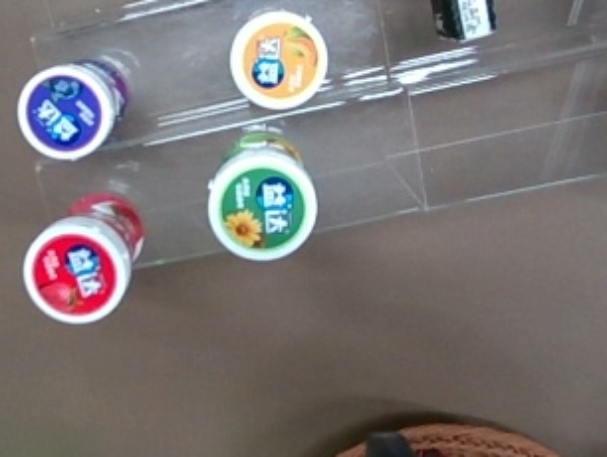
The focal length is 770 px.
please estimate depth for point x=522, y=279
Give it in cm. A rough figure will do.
Around 65 cm.
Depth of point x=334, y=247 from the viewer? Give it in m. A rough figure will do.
Around 0.64 m.
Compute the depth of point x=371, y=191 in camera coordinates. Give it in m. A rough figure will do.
Around 0.63 m.
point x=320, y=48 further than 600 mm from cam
No.
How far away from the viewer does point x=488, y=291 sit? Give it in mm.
Around 655 mm.
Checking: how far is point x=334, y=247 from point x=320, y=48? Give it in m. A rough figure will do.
Around 0.24 m.
